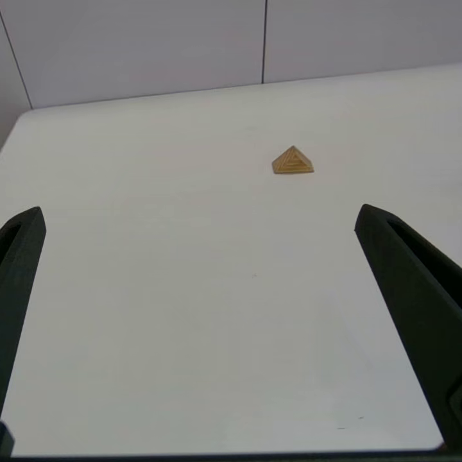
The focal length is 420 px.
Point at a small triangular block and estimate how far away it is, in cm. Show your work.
Position in the image: (290, 162)
Edges: (274, 160), (307, 158)
Span in pixels = sqrt((307 - 274)^2 + (160 - 158)^2) = 33 px
Actual span ≈ 4.0 cm
Depth = focal length * actual span / span in pixels = 420 * 4.0 / 33 = 50.9 cm
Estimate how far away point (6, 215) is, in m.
0.48
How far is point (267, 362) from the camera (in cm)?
31.5
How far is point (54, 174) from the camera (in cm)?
54.2
